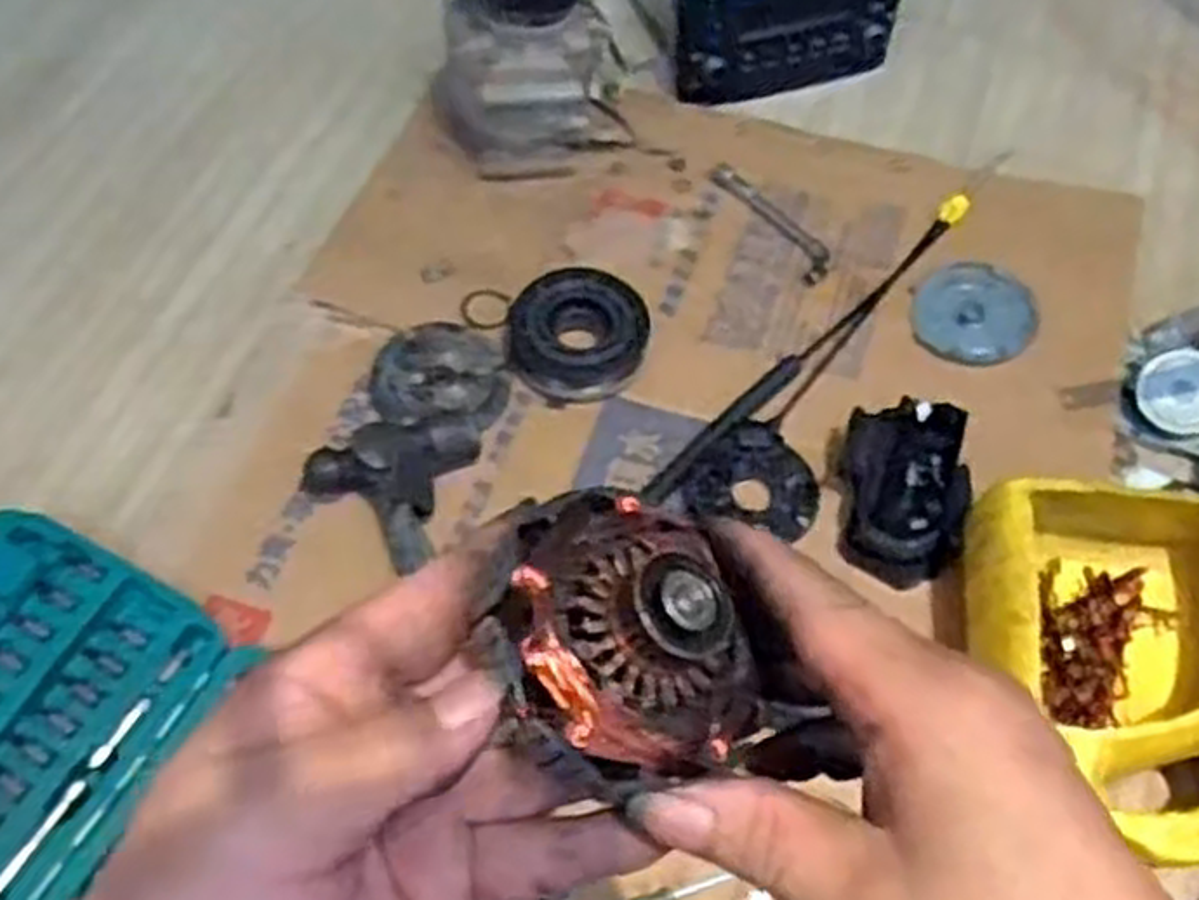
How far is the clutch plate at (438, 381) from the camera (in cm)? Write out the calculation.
Endpoints: (368, 378), (509, 378)
Physical span ~ 10.7 cm
Span in pixels = 509 - 368 = 141 px
Focal length ~ 1260 px
Distance = focal length * physical span / span in pixels = 1260 * 10.7 / 141 = 95.6 cm
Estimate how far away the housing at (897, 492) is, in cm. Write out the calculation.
Endpoints: (906, 395), (904, 590)
Physical span ~ 13.5 cm
Span in pixels = sqrt((906 - 904)**2 + (590 - 395)**2) = 195 px
Distance = focal length * physical span / span in pixels = 1260 * 13.5 / 195 = 87.2 cm
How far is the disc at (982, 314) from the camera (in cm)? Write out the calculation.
Endpoints: (910, 314), (1038, 314)
Physical span ~ 10.3 cm
Span in pixels = 1038 - 910 = 128 px
Distance = focal length * physical span / span in pixels = 1260 * 10.3 / 128 = 101.4 cm
